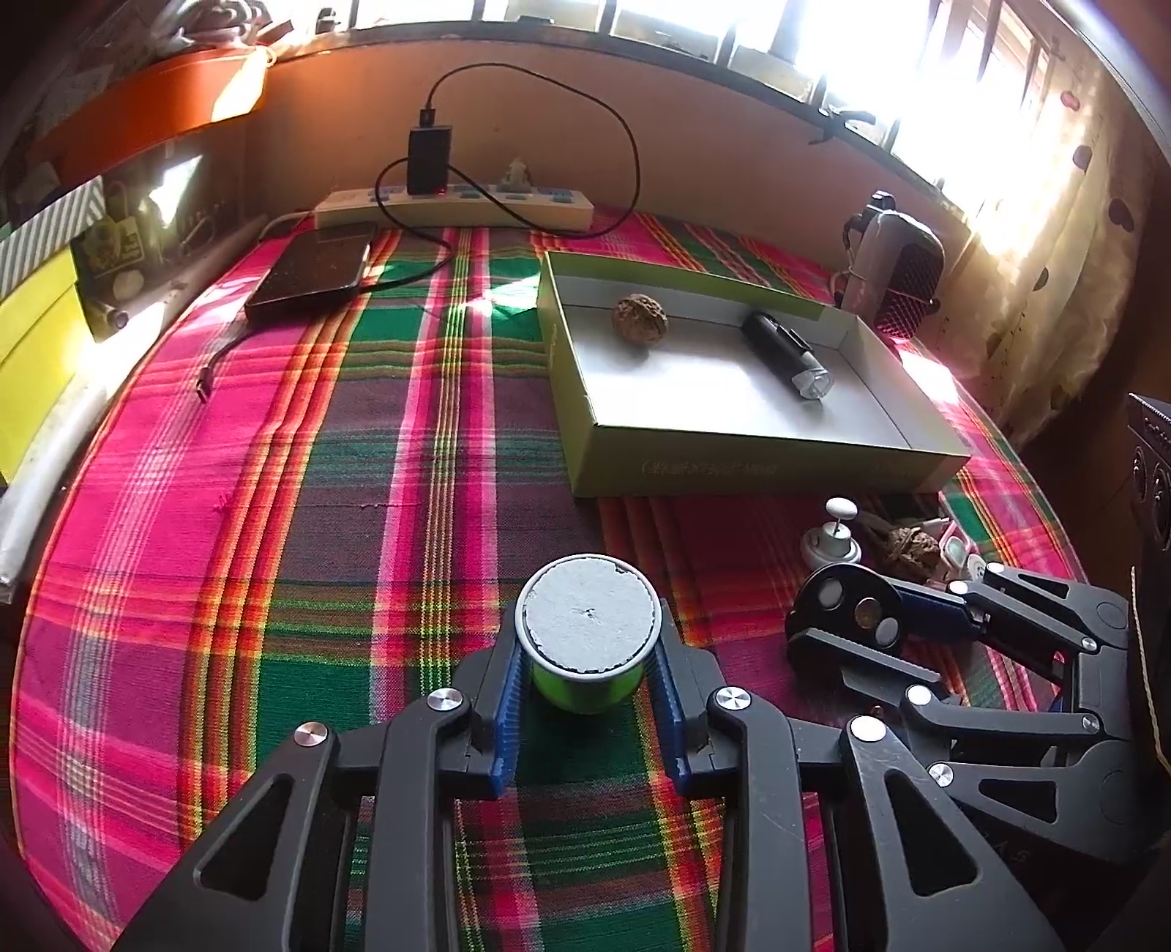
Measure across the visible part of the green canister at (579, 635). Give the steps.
Physical size ≈ 3.3 cm
Edges: (525, 653), (661, 608)
Size in the image = √((661 - 525)² + (653 - 608)²) = 143 px
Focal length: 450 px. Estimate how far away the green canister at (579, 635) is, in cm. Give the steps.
Distance = focal length × physical size / size in the image = 450 × 3.3 / 143 = 10.4 cm
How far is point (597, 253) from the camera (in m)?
0.33
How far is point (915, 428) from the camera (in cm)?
24.0
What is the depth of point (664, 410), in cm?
20.5
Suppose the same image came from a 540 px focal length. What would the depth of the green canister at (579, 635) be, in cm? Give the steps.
Distance = focal length × physical size / size in the image = 540 × 3.3 / 143 = 12.5 cm
